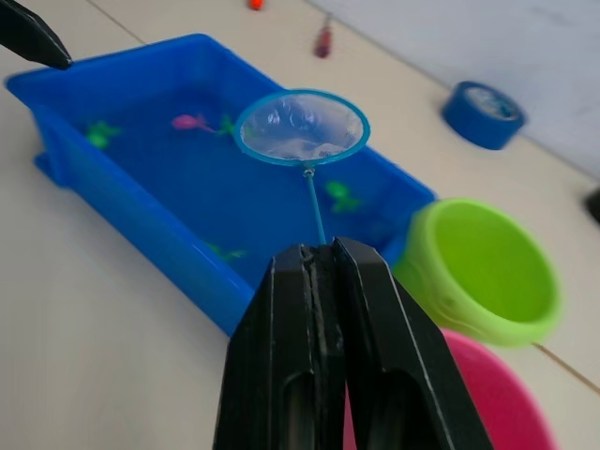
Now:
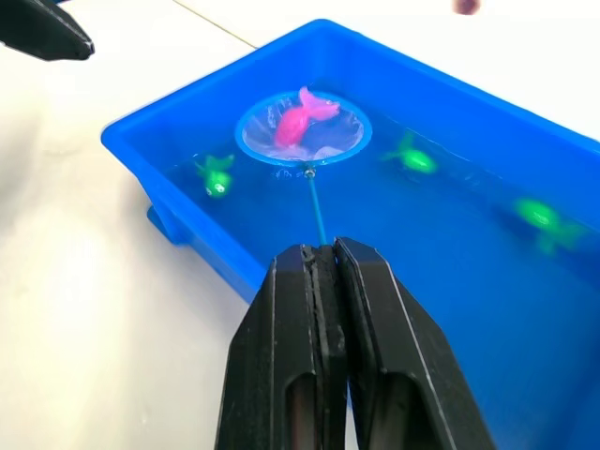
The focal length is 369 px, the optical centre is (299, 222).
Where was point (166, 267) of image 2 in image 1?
[50, 208]
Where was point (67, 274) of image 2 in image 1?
out of view
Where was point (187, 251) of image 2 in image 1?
[70, 193]
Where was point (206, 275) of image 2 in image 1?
[90, 217]
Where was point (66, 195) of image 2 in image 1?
out of view
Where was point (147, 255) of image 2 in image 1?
[31, 196]
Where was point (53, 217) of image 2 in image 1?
out of view
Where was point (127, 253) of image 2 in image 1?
[8, 193]
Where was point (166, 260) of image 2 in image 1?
[51, 202]
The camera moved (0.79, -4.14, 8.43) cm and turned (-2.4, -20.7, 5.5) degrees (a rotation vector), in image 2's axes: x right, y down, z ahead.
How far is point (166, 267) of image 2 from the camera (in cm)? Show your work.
Same point in image 1: (50, 208)
Lens distortion: small
With the camera's turn undone = (50, 208) rotated by (2.4, 20.7, -5.5) degrees = (211, 210)
Parallax in y = 210 - 267 = -57 px
Pixels from centre = 210 - 222 = -12 px
Depth = (focal length * move down - pixels from centre * move ahead) / parallax = (369 * (-4.14) - (-12) * 8.43) / (-57) = (-1527.66 - (-101.16)) / (-57) = -1426.5 / (-57) = 25.0 cm
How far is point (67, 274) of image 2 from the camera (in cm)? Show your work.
Same point in image 1: out of view, so can't triangulate
Estimated depth: about 25.2 cm
